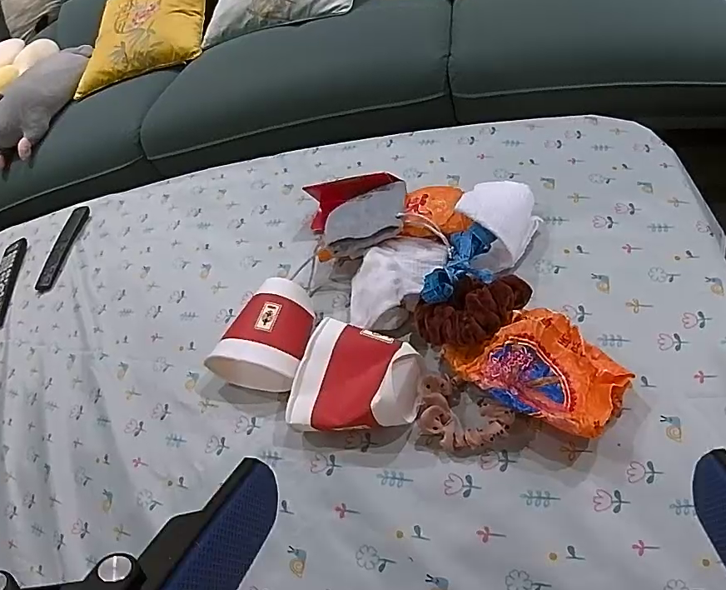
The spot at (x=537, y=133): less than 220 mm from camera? no
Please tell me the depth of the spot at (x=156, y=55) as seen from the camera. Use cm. 120.5 cm.
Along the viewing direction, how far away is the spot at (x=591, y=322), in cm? Roughly 36.3 cm.
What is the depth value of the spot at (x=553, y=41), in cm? 82.2 cm.
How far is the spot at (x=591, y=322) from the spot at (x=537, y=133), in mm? Around 269 mm, point to point.
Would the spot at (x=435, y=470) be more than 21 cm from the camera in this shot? yes
